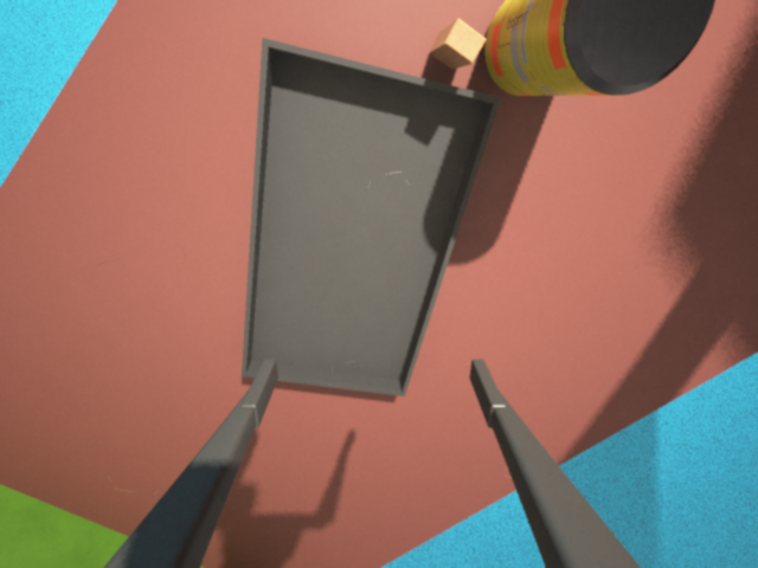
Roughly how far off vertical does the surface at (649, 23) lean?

around 90 deg

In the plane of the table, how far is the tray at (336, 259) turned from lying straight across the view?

around 78 deg

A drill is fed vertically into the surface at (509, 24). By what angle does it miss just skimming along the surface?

around 0 deg

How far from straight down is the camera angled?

around 27 deg

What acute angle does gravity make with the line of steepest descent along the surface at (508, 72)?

around 0 deg

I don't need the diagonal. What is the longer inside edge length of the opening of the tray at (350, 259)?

around 11in

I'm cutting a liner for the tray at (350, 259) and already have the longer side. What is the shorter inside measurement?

around 6in

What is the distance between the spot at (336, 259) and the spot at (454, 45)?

around 7in

